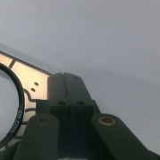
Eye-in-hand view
Query: Camera distance of the point at [36, 93]?
Result: Approx. 10.0 cm.
Query: Give me the range from the camera to the point at [131, 82].
Result: Approx. 12.3 cm.
Query: Check whether the distance from the camera to the point at [63, 70] is below 9 cm.
Result: No.
Query: What is the distance between the point at [131, 82] and the point at [63, 70], measured point to point?
Result: Approx. 4.1 cm.
